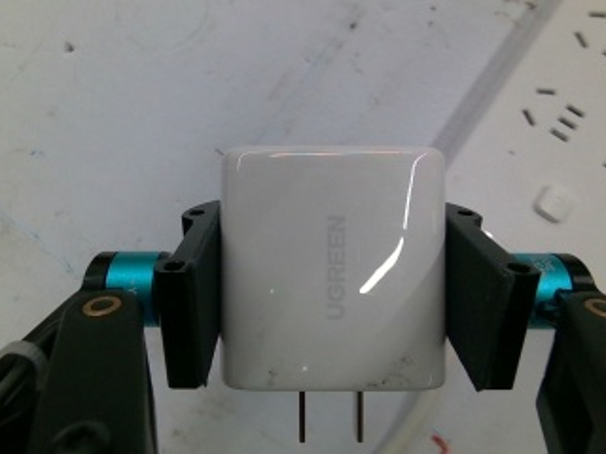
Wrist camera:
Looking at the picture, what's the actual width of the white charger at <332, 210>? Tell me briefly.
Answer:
The physical width of the white charger at <332, 210> comes out to 5.0 cm.
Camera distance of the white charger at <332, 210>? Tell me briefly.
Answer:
Along the camera's viewing axis, the white charger at <332, 210> is 9.2 cm out.
